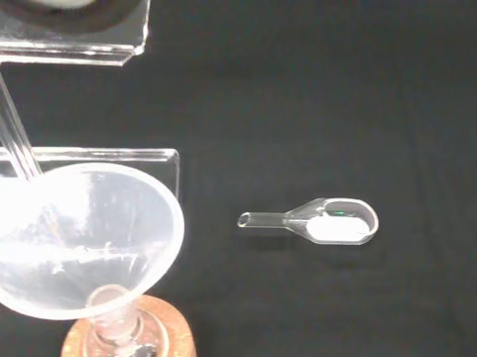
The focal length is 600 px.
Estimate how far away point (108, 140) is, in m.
0.52
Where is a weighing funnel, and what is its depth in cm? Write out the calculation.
Position in the image: (321, 219)
Opposite edges: (238, 221), (378, 221)
Size in pixels = 378 - 238 = 140 px
True size ≈ 11.2 cm
Distance from the camera = focal length × true size / size in pixels = 600 × 11.2 / 140 = 48.0 cm
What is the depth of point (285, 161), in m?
0.52
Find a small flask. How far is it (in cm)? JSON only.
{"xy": [118, 343], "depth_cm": 36.6}
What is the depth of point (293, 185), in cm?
50.2
